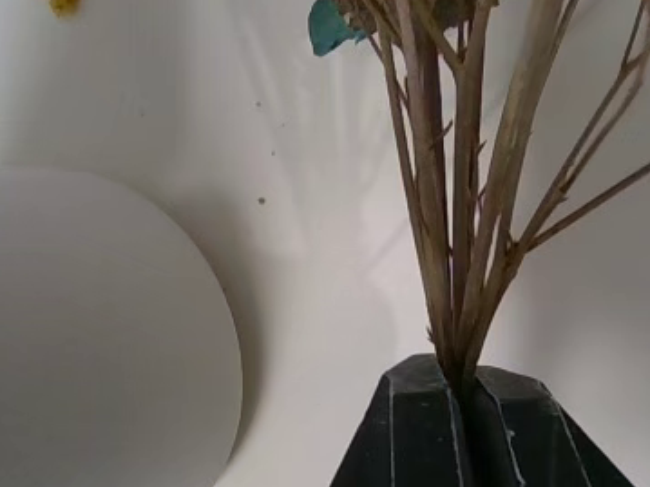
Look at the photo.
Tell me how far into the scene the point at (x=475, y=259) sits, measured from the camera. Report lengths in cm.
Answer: Approx. 8.8 cm
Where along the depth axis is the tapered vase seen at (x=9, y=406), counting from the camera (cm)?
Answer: Approx. 11.4 cm
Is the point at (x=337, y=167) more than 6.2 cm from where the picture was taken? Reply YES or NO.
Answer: YES
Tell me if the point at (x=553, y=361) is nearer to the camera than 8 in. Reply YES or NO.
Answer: YES
